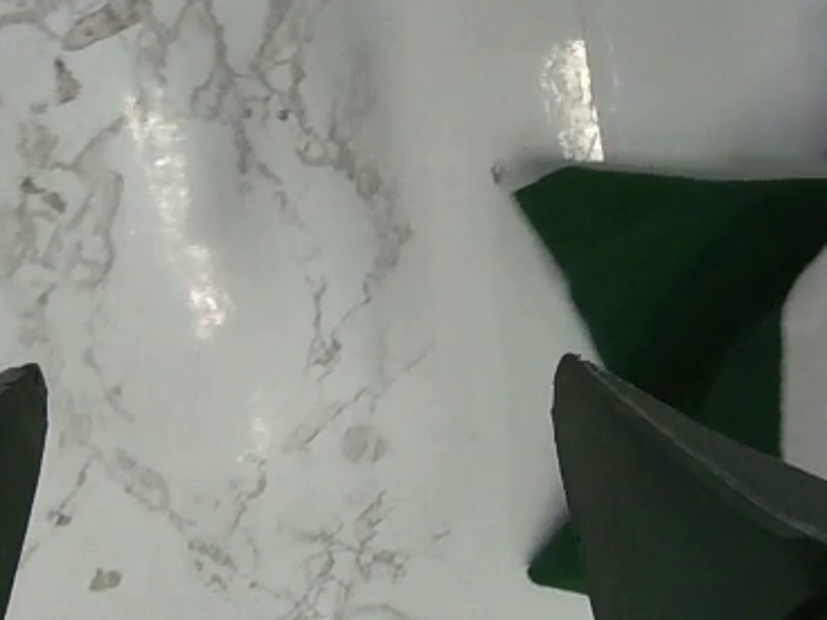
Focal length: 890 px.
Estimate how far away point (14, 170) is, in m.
0.234
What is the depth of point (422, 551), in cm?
26.4
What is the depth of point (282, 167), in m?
0.230
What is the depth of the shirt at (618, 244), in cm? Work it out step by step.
Actual size ≈ 7.7 cm
Opposite edges: (521, 209), (784, 305)
Size in pixels = √((784 − 521)² + (305 − 209)²) = 280 px
Depth = focal length × actual size / size in pixels = 890 × 7.7 / 280 = 24.5 cm
